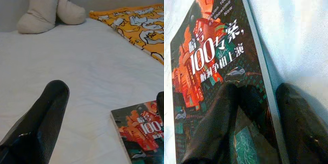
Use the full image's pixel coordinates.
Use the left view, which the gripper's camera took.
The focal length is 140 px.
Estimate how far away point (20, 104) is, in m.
0.41
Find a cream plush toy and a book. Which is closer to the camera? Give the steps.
Cream plush toy: at (51, 15), depth ≈ 92.2 cm
Book: at (145, 131), depth ≈ 31.4 cm
Depths: 31.4 < 92.2
Closer: book
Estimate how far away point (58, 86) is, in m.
0.09
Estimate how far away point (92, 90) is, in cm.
44.1
